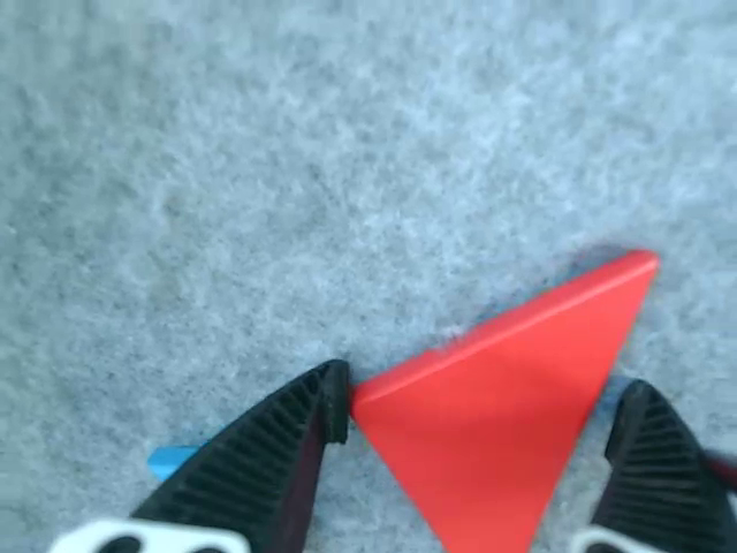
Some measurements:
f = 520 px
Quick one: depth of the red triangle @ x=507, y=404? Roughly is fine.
4 inches

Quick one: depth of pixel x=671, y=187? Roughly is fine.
4 inches

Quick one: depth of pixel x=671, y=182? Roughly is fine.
4 inches

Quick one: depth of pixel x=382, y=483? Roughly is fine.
5 inches

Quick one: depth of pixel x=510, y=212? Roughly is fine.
4 inches

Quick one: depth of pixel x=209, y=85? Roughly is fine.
4 inches

